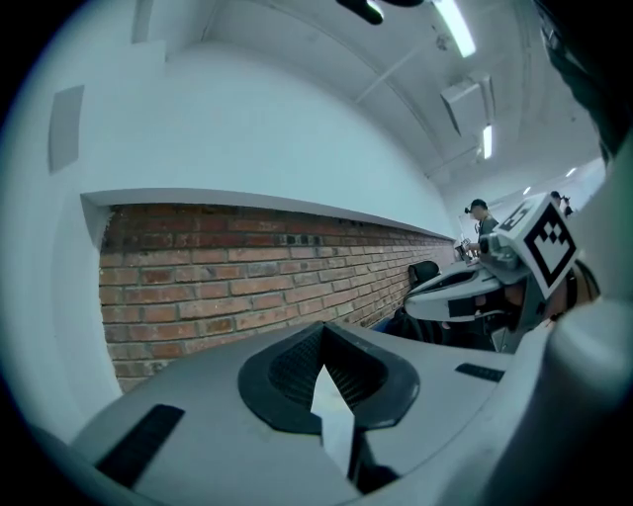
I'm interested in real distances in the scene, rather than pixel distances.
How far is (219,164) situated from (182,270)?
1.152ft

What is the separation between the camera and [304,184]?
0.543 meters

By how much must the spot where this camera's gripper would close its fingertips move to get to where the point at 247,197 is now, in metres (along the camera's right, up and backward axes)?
(-0.239, 0.228, -0.327)

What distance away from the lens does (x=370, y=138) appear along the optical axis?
1120 mm

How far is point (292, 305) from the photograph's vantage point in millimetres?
557

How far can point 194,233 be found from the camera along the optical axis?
1.372 ft

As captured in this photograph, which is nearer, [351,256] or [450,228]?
[351,256]

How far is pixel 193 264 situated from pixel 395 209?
3.805ft

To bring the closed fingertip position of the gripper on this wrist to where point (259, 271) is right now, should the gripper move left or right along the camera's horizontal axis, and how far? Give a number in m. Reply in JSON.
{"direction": "left", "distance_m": 0.228}

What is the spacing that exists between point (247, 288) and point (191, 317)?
209 mm

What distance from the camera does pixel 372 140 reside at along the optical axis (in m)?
1.138

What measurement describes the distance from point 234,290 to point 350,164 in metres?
0.847

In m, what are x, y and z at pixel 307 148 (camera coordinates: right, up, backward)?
(-0.057, 0.471, -0.603)

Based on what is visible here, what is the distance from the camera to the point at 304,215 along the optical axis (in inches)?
27.42

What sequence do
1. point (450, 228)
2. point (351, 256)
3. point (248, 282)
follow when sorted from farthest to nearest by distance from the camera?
1. point (450, 228)
2. point (351, 256)
3. point (248, 282)

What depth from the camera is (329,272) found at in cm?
70.1

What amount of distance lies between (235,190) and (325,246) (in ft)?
1.519

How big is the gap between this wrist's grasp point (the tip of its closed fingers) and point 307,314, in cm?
51.7

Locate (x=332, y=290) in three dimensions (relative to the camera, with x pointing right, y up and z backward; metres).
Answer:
(0.062, -0.182, -0.684)

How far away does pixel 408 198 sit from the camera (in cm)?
126.7

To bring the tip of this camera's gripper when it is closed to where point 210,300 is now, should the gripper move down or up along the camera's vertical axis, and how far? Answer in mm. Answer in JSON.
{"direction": "down", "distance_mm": 105}

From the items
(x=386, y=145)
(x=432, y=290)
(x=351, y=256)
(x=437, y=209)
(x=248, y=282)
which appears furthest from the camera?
(x=437, y=209)

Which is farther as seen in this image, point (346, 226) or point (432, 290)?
point (346, 226)

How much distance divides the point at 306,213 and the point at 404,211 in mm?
832

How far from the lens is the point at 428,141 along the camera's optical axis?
1950 millimetres

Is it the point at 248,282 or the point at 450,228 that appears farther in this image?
the point at 450,228

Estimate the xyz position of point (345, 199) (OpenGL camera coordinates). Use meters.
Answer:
(0.121, 0.244, -0.666)
